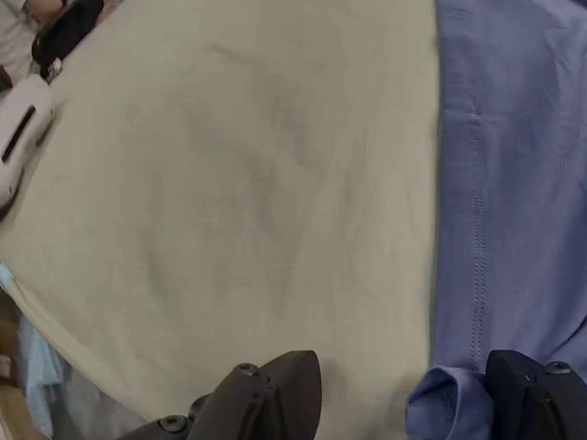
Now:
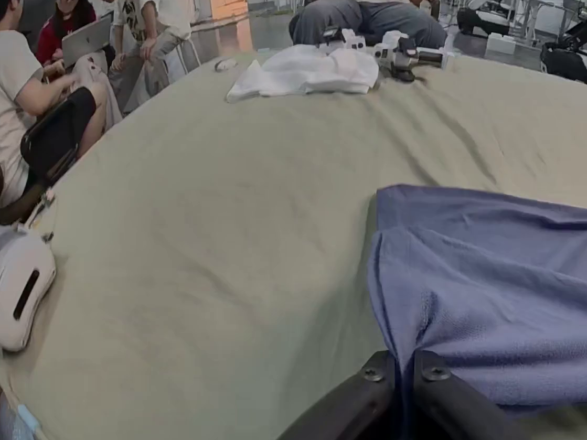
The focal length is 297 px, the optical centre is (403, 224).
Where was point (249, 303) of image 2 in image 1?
[260, 60]
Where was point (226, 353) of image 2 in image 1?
[221, 109]
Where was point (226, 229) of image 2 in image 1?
[243, 15]
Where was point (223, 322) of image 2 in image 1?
[224, 82]
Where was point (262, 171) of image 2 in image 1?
out of view
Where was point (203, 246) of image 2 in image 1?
[214, 31]
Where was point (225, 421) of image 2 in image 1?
[200, 188]
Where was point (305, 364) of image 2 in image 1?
[324, 106]
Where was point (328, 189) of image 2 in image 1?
out of view
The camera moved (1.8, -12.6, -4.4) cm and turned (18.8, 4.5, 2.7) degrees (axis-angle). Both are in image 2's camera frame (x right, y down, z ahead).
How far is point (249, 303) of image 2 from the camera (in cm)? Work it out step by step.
In image 1: (260, 60)
Lens distortion: too large to triangulate
Depth ≈ 24.8 cm
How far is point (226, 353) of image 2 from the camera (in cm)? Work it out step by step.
In image 1: (221, 109)
Lens distortion: too large to triangulate
Depth ≈ 21.3 cm
